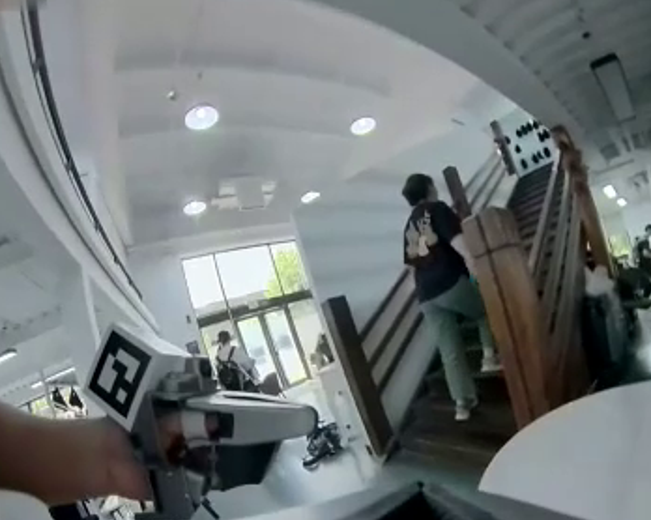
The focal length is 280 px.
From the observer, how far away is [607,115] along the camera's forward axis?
204.8 centimetres

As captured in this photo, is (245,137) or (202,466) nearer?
(202,466)

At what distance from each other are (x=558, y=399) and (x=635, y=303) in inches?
86.59

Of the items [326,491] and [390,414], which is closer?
[326,491]

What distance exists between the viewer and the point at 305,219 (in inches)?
94.21

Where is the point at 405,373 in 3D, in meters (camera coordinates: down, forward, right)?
(0.937, 2.164, 0.633)

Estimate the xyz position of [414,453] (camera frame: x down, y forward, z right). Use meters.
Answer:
(1.383, 1.638, 0.567)

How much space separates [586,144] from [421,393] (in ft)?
11.878

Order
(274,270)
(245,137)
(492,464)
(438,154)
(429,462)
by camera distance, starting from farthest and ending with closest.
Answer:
(274,270), (245,137), (438,154), (429,462), (492,464)

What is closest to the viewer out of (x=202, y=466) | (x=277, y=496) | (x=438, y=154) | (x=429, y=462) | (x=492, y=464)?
(x=202, y=466)

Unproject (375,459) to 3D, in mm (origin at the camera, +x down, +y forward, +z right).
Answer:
(1512, 1802, 292)

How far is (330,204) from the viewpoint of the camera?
100.14 inches

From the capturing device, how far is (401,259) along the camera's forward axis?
267.3 cm

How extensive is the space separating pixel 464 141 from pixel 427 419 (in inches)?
162.68

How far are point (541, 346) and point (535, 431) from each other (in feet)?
1.997

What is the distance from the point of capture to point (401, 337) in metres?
2.312

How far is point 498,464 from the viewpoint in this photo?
0.958 ft

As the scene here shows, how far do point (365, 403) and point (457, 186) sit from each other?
9.300ft

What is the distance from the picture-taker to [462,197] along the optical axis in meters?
3.296

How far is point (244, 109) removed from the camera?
5.096 metres

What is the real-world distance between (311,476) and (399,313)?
1601 mm

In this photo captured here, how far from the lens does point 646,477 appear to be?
10.9cm

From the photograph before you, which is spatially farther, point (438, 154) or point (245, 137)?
point (245, 137)
